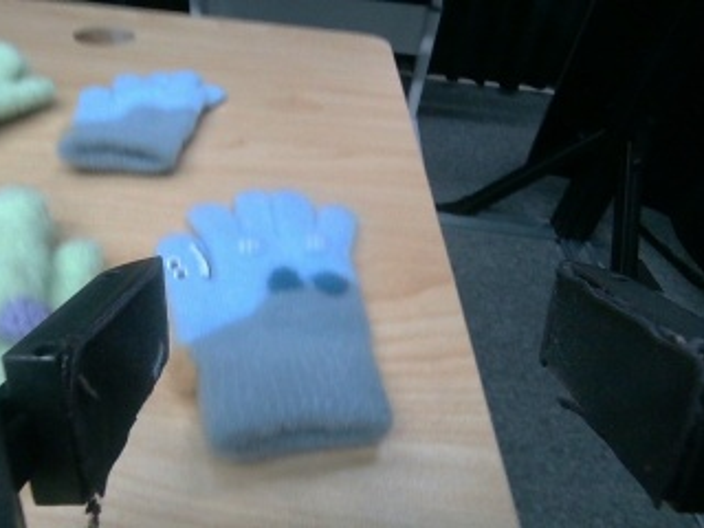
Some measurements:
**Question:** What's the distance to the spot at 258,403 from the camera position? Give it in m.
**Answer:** 0.13 m

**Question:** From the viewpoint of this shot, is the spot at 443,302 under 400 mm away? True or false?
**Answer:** true

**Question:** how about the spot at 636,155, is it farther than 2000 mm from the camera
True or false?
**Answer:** false

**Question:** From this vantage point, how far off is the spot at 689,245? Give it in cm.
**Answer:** 118 cm

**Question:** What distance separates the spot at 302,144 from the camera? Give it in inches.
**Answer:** 11 in

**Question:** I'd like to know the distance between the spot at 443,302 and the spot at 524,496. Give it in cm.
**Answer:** 72 cm

